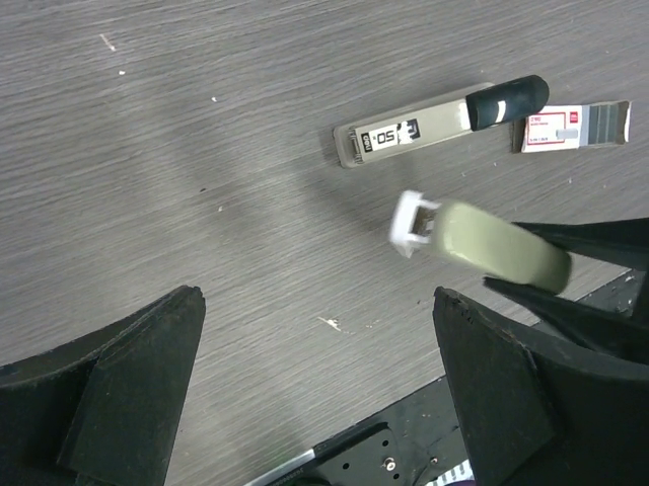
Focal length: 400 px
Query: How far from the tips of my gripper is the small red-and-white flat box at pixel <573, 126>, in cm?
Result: 33.3cm
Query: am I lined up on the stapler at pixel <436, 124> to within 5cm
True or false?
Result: false
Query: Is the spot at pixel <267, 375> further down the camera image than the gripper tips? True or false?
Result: true
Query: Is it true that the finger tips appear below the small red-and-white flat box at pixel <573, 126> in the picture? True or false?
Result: true
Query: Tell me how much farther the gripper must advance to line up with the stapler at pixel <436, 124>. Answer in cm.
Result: 15.5cm
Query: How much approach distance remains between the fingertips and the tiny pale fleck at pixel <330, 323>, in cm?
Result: 7.6cm
